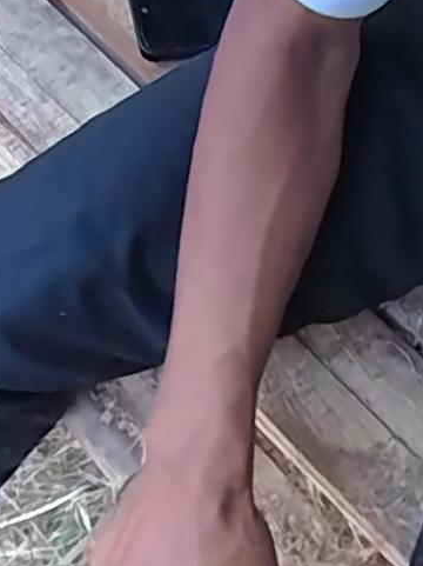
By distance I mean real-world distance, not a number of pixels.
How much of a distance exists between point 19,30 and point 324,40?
0.875 ft

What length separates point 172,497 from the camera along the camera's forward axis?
379 mm

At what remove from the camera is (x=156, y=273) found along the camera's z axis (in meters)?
0.429

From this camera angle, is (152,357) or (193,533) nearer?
(193,533)

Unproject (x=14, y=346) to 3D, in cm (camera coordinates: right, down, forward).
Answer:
(-10.6, 3.3, 42.6)

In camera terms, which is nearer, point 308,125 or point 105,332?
point 308,125

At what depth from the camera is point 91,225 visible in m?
0.408

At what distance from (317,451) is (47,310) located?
0.602 feet

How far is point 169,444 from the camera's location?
1.267 ft

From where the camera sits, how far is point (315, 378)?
48.7 centimetres

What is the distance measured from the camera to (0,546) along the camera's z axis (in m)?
1.111

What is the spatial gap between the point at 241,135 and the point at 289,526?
1.024 ft

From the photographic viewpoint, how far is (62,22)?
0.537 metres

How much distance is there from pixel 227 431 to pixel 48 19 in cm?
32.8

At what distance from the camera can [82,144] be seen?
445 mm

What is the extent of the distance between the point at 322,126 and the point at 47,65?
0.784ft

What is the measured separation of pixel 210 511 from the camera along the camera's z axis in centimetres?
37.6

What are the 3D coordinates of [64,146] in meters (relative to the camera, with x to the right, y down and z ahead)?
(-0.088, -0.081, 0.454)

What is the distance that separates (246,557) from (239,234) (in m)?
0.152

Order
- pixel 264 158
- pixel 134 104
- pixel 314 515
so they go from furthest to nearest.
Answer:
pixel 314 515
pixel 134 104
pixel 264 158

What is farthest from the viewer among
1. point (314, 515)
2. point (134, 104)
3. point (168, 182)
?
point (314, 515)

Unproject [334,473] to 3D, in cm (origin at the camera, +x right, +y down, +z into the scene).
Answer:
(7.4, 11.3, 47.1)
